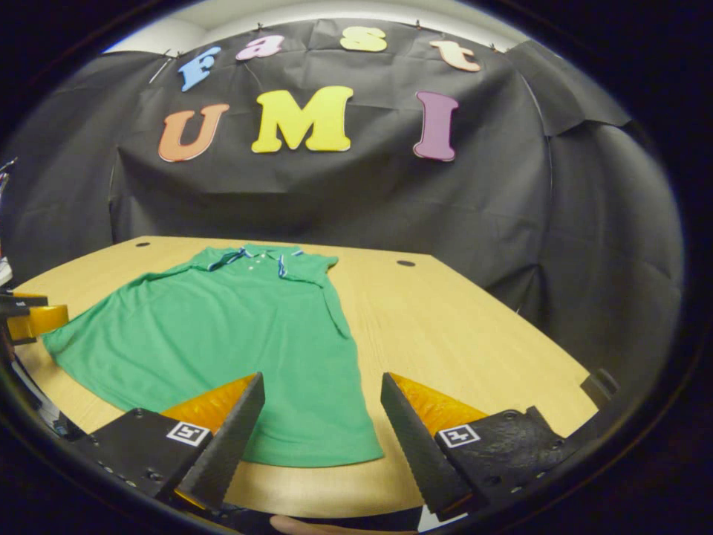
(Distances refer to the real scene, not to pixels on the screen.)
> Based on this photo, what's the distance between point (202, 357) and point (340, 225)?
65.9 cm.
> Compute the depth of point (340, 225) in camera coordinates.
78.3 cm.
> How far do you reckon point (443, 370) is from point (492, 376)?
6.6 cm.
> Point (443, 370) is less than 10 cm from camera, true? Return a boolean.
False
> Depth estimate for point (492, 376), please.
21.6 cm.
> How far are point (449, 432) and point (145, 226) from each other?
114.0 cm.
